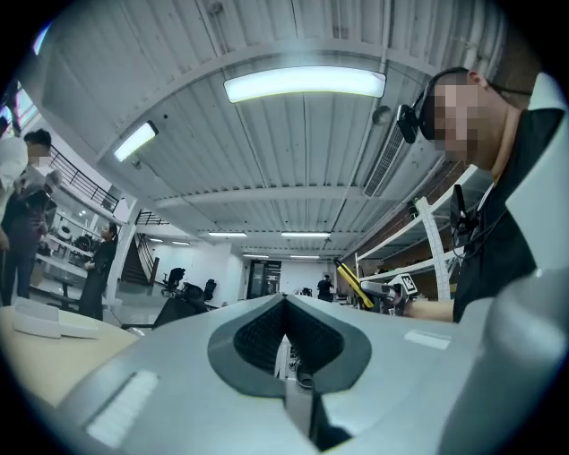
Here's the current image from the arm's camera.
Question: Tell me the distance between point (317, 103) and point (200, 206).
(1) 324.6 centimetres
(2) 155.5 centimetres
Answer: 1

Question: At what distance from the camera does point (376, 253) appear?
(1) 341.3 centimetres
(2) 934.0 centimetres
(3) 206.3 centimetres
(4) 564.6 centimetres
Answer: 3

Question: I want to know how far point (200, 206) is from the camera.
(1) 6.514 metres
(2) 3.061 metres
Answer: 2

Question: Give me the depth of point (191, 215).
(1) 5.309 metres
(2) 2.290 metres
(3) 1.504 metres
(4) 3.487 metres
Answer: 4

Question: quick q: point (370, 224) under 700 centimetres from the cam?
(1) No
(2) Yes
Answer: 2

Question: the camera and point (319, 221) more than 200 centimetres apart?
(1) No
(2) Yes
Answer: 2

